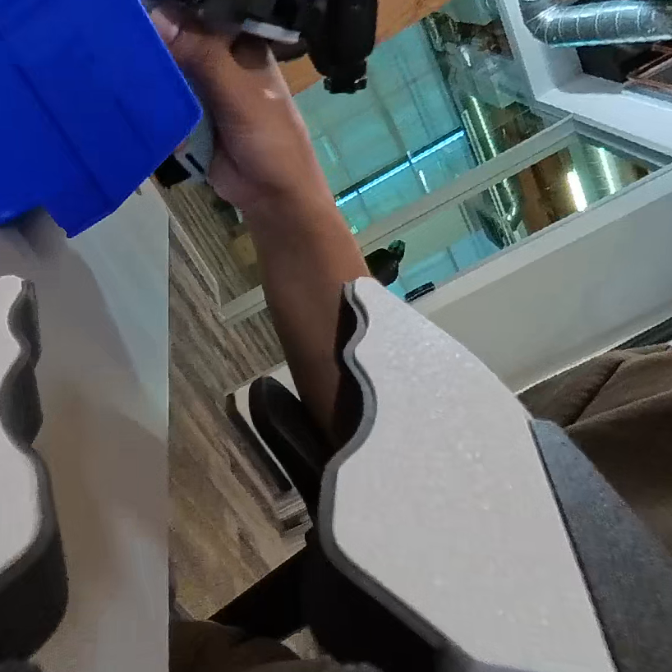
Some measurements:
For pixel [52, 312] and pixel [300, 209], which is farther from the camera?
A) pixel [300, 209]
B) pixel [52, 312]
A
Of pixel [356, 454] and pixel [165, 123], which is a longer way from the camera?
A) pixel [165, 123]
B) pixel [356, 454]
A
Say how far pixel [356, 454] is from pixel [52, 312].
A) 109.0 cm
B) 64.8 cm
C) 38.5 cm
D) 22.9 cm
D
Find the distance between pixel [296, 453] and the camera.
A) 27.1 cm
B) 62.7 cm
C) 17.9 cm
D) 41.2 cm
D
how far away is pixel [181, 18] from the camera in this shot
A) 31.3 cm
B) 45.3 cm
A
